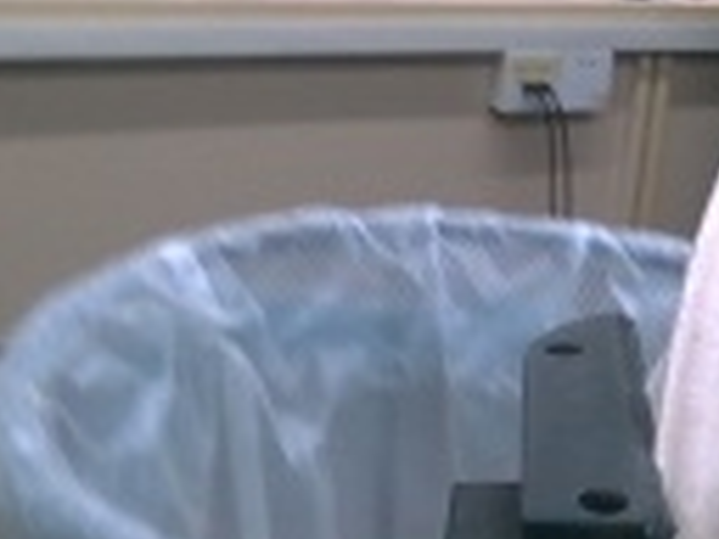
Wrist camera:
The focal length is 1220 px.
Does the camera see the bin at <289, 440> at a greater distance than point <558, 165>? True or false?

False

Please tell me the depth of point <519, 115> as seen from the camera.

1.731 m or so.

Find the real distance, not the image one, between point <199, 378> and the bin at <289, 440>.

I'd say 0.047 m.

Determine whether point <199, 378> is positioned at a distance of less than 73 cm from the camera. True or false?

True

